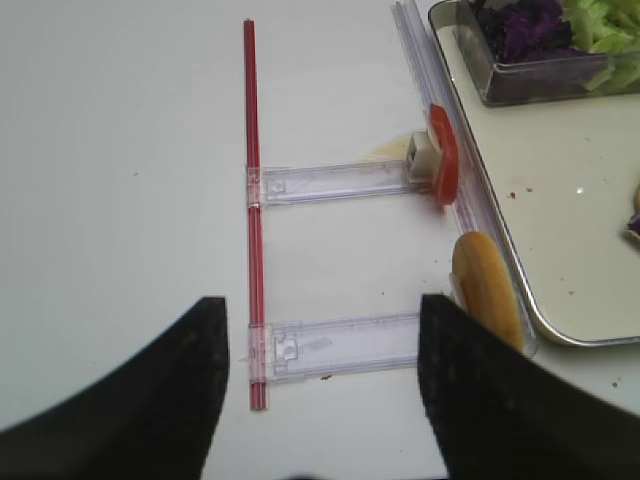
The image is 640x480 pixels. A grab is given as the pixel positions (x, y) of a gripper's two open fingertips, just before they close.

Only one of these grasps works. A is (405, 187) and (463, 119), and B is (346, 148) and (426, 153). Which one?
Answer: A

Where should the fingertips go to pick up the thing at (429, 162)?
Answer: [[396, 162], [461, 155]]

